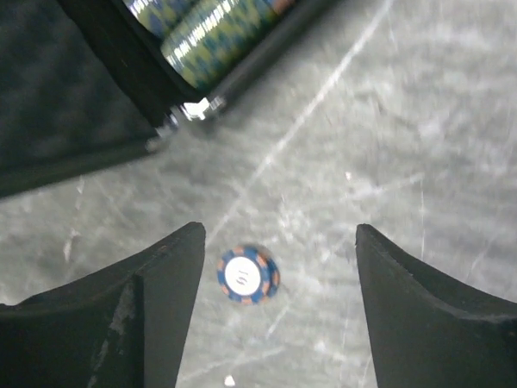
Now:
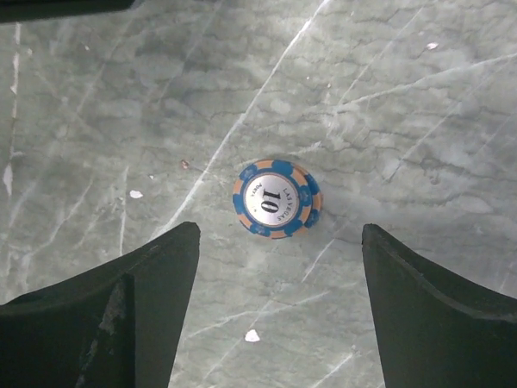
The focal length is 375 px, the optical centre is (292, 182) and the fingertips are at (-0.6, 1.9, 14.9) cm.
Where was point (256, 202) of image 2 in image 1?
[233, 277]
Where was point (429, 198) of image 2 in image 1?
[352, 279]
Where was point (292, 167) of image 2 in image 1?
[257, 254]
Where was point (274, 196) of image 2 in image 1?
[245, 273]
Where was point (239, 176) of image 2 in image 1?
[222, 258]
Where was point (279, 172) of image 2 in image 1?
[248, 256]
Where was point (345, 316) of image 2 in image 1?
[297, 367]
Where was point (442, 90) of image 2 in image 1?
[356, 205]
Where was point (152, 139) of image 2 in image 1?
[166, 228]
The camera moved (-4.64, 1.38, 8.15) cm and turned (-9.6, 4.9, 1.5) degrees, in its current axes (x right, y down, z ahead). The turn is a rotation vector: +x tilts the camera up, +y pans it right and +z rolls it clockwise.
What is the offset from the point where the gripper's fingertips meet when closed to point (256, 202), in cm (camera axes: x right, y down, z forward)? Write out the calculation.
Same point in image 1: (233, 277)
Lens distortion: small
Without the rotation = (233, 277) rotated by (9.6, -4.9, -1.5) degrees = (203, 215)
Parallax in x = 203 − 256 = -53 px
Pixels from centre = 203 − 292 = -89 px
Depth = (focal length × move right − pixels from centre × move ahead) ÷ parallax = (375 × (-4.64) − (-89) × 8.15) ÷ (-53) = (-1740 − (-725.35)) ÷ (-53) = -1014.65 ÷ (-53) = 19.1 cm
Right of the camera = (x − centre x) × depth ÷ focal length = (256 − 292) × 19.1 ÷ 375 = -1.8 cm
Down from the camera = (y − centre y) × depth ÷ focal length = (202 − 182) × 19.1 ÷ 375 = 1.0 cm
Offset = (right, down, depth) − fingertips = (-1.8, 1.0, 19.1) − (-0.6, 1.9, 14.9) = (-1.2, -0.9, 4.2) cm
Between the fingers? no
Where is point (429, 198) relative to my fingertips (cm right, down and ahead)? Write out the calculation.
Same point in image 1: (352, 279)
Lens distortion: small
Without the rotation = (352, 279) rotated by (9.6, -4.9, -1.5) degrees = (320, 212)
Parallax in x = 320 − 429 = -109 px
Pixels from centre = 320 − 292 = 28 px
Depth = (focal length × move right − pixels from centre × move ahead) ÷ parallax = (375 × (-4.64) − 28 × 8.15) ÷ (-109) = (-1740 − 228.2) ÷ (-109) = -1968.2 ÷ (-109) = 18.1 cm
Right of the camera = (x − centre x) × depth ÷ focal length = (429 − 292) × 18.1 ÷ 375 = 6.6 cm
Down from the camera = (y − centre y) × depth ÷ focal length = (198 − 182) × 18.1 ÷ 375 = 0.8 cm
Offset = (right, down, depth) − fingertips = (6.6, 0.8, 18.1) − (-0.6, 1.9, 14.9) = (7.2, -1.1, 3.2) cm
Between the fingers? no
